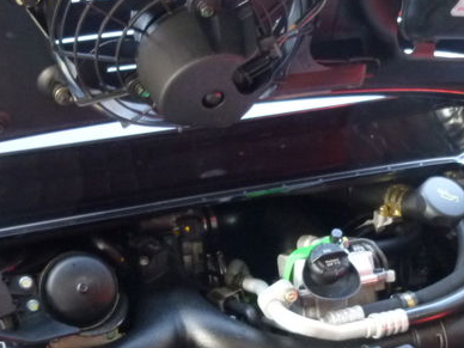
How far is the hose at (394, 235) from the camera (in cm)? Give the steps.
Edge pixels: (379, 247), (421, 226)
Actual span ≈ 7.5 cm
Span in the image = √((421 − 379)² + (247 − 226)²) = 47 px
Focal length ≈ 660 px
Distance = focal length × actual span / span in the image = 660 × 7.5 / 47 = 105.3 cm
